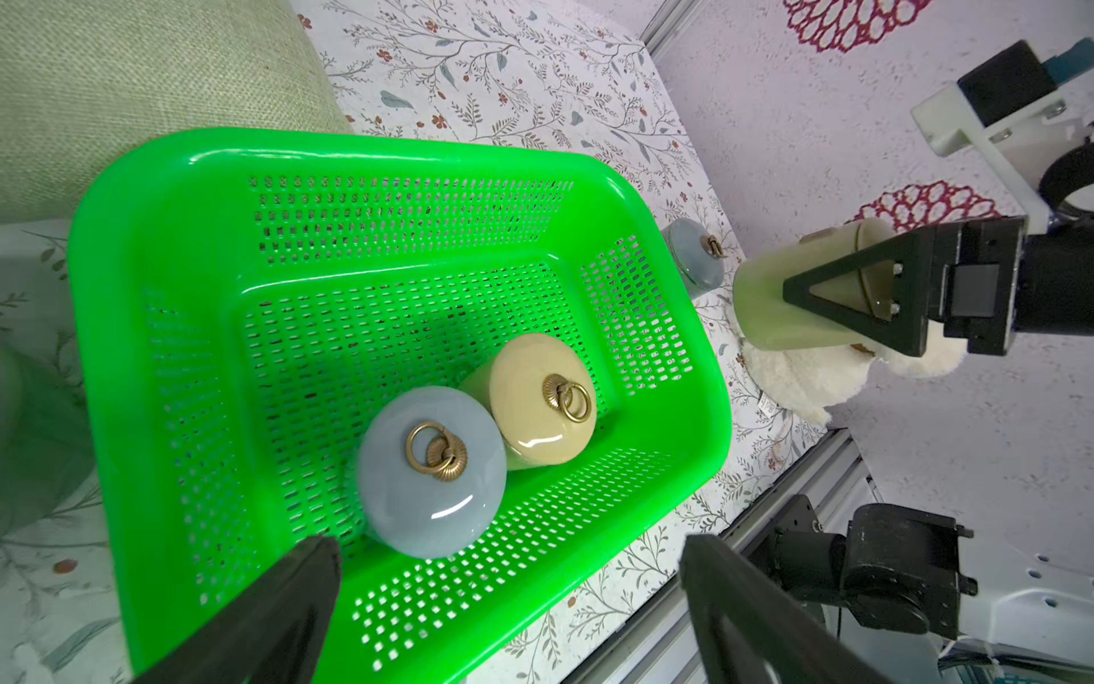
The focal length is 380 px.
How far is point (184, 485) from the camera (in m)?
0.152
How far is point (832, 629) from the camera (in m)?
0.363
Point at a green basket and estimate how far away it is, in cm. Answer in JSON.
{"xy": [302, 274], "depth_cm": 27.0}
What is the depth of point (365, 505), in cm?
17.3
